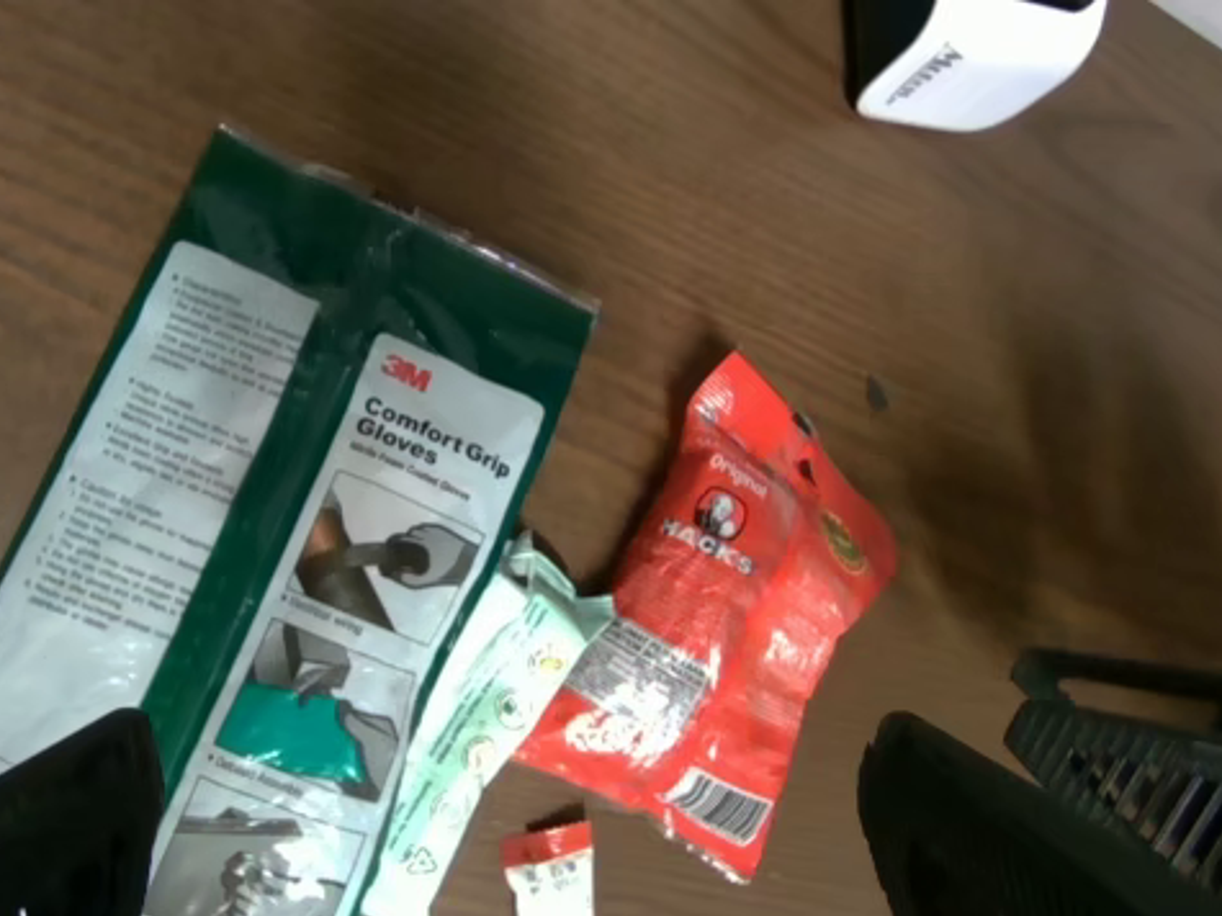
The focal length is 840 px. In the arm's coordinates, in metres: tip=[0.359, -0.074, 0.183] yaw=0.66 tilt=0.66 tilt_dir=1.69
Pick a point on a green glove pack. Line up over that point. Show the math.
Green glove pack: at (255, 551)
Spot straight below the gripper: (295, 629)
Error right in the image ≈ -0.011 m
Error up in the image ≈ 0.022 m
Image right, in the arm's axes = (cos(yaw), sin(yaw)) = (cos(0.66), sin(0.66)) = (0.790, 0.613)
Image up, in the arm's axes = (-sin(yaw), cos(yaw)) = (-0.613, 0.790)
Move = error right × image right + error up × image up = -0.011 × (0.790, 0.613) + 0.022 × (-0.613, 0.790) = (-0.022, 0.011) m
New position = tip + move = (0.359, -0.074) + (-0.022, 0.011) = (0.337, -0.063) m
Length of the move = √((-0.022)² + 0.011²) = 0.025 m
Lined up before the move (within 0.02 m)? 0.025 ≥ 0.02, so no
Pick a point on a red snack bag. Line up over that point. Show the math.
Red snack bag: at (760, 557)
Spot straight below the gripper: (295, 629)
Error right in the image ≈ 0.155 m
Error up in the image ≈ 0.022 m
Image right, in the arm's axes = (cos(yaw), sin(yaw)) = (cos(0.66), sin(0.66)) = (0.790, 0.613)
Image up, in the arm's axes = (-sin(yaw), cos(yaw)) = (-0.613, 0.790)
Move = error right × image right + error up × image up = 0.155 × (0.790, 0.613) + 0.022 × (-0.613, 0.790) = (0.109, 0.112) m
New position = tip + move = (0.359, -0.074) + (0.109, 0.112) = (0.468, 0.038) m
Length of the move = √(0.109² + 0.112²) = 0.156 m
Lined up before the move (within 0.02 m)? 0.156 ≥ 0.02, so no
